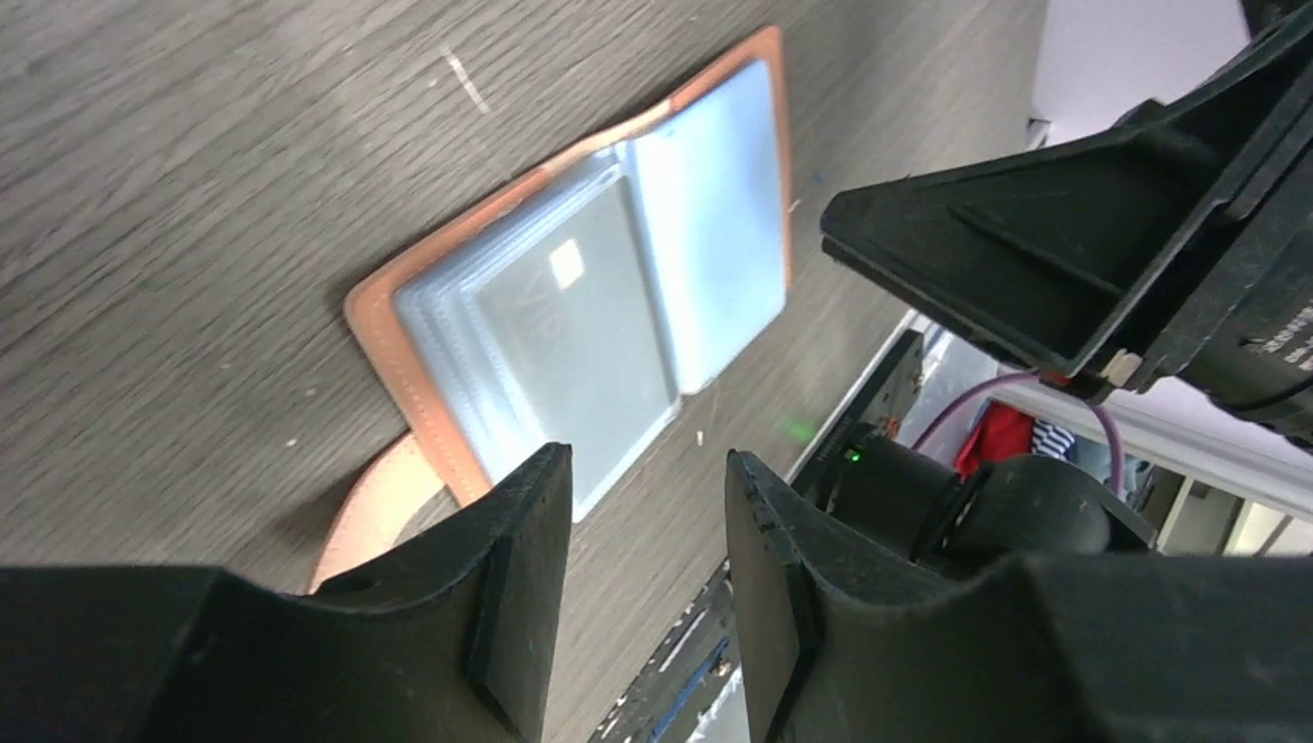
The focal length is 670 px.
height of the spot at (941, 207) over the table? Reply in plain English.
Its height is 6.8 cm.

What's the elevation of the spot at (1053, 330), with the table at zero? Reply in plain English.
It's 10.5 cm up.

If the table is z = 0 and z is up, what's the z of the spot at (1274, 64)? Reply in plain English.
Its height is 12.4 cm.

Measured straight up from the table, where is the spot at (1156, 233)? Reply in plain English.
It's 11.7 cm up.

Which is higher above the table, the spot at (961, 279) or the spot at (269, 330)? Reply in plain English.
The spot at (961, 279) is higher.

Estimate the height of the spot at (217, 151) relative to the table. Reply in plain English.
Its height is 0.0 cm.

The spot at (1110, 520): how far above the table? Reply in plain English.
It's 13.9 cm up.

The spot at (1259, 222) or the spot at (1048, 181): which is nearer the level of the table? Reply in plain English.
It's the spot at (1048, 181).

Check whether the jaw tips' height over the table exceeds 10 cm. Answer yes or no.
no

